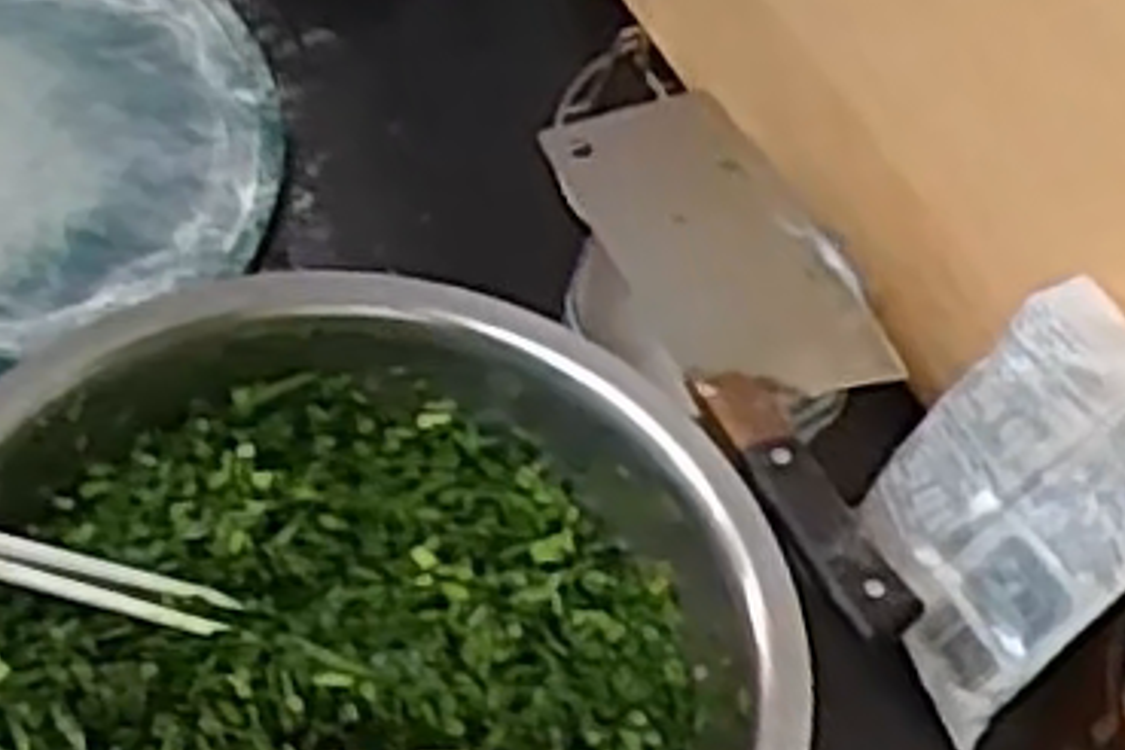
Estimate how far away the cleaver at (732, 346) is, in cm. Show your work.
Edges: (558, 121), (911, 627)
Actual span ≈ 25.5 cm
Span in pixels = sqrt((911 - 558)^2 + (627 - 121)^2) = 617 px
Focal length ≈ 1840 px
Distance from the camera = focal length * actual span / span in pixels = 1840 * 25.5 / 617 = 76.0 cm
